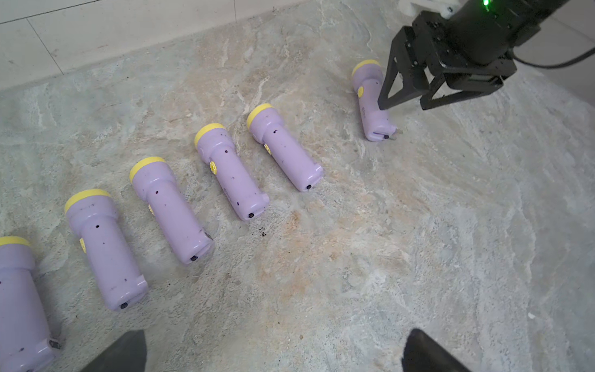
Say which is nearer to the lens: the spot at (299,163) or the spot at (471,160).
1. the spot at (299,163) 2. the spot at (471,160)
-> 1.
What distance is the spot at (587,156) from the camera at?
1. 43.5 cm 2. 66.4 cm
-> 1.
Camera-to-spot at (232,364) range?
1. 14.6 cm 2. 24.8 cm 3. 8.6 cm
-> 2.
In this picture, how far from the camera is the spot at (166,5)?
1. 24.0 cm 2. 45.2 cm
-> 2.
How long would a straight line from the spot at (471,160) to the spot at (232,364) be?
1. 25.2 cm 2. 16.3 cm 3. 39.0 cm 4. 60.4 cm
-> 3.
